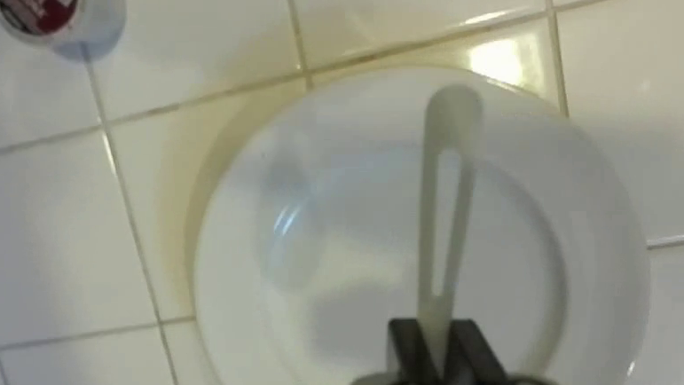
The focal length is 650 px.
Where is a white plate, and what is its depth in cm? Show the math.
Position in the image: (306, 256)
Endpoints: (197, 246), (640, 231)
Apparent size = sqrt((640 - 197)**2 + (246 - 231)**2) = 443 px
True size ~ 20.7 cm
Depth = focal length * true size / apparent size = 650 * 20.7 / 443 = 30.4 cm
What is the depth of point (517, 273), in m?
0.309
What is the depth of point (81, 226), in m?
0.361
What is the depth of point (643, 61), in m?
0.281
